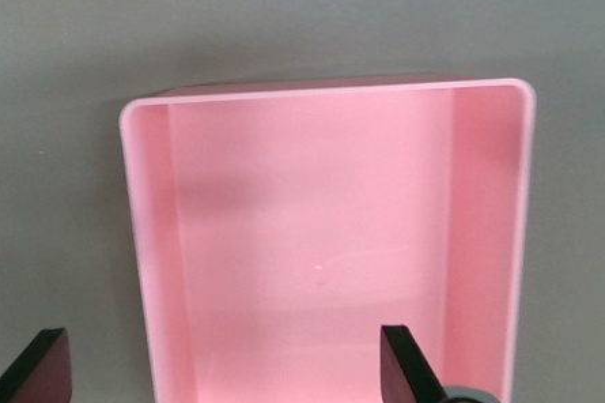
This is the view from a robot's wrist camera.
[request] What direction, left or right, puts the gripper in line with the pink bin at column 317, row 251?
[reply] right
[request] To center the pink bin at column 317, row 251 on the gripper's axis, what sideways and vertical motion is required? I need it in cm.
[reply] 6.0 right, then 5.9 down
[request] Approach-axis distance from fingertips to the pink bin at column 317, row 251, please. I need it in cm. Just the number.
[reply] 26.4
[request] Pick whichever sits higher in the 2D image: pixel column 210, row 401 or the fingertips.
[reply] the fingertips
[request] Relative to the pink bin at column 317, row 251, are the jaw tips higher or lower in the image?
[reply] lower
